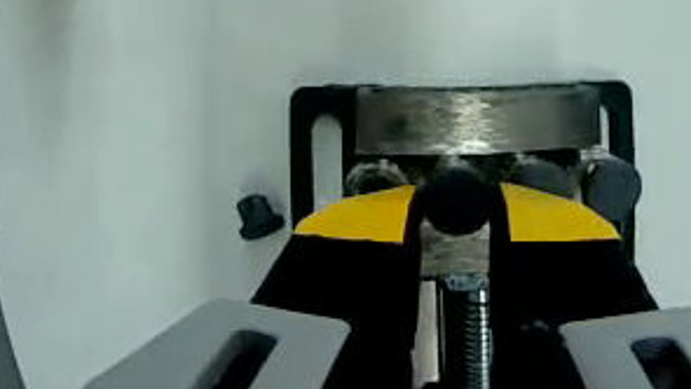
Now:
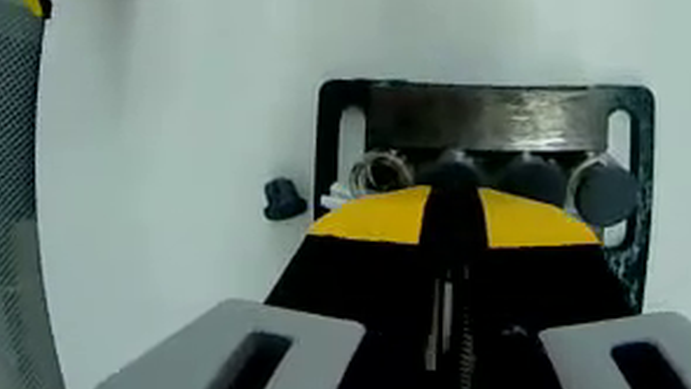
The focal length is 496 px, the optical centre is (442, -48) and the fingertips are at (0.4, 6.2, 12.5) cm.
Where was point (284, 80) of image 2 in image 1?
[249, 89]
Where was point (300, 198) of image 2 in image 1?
[276, 214]
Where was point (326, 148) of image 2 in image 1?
[301, 161]
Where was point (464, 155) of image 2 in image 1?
[458, 159]
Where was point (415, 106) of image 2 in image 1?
[403, 111]
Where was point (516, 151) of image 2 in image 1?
[508, 152]
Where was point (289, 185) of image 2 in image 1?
[264, 201]
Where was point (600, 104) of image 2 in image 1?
[590, 101]
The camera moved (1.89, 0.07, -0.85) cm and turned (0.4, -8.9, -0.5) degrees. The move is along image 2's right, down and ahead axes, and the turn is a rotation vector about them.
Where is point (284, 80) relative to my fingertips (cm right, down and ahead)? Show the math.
In image 1: (249, 89)
Lens distortion: too large to triangulate
Depth: about 20.3 cm
Right of the camera: about -6.9 cm
Down from the camera: about 5.6 cm
Offset = (right, down, depth) - fingertips = (-6.9, 5.6, 20.3) - (0.4, 6.2, 12.5) = (-7.3, -0.6, 7.8) cm
Between the fingers? no
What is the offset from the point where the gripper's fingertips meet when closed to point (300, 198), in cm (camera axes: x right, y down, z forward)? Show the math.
In image 1: (276, 214)
Lens distortion: too large to triangulate
Depth: about 18.1 cm
Right of the camera: about -5.8 cm
Down from the camera: about 10.1 cm
Offset = (right, down, depth) - fingertips = (-5.8, 10.1, 18.1) - (0.4, 6.2, 12.5) = (-6.2, 3.9, 5.6) cm
Between the fingers? no
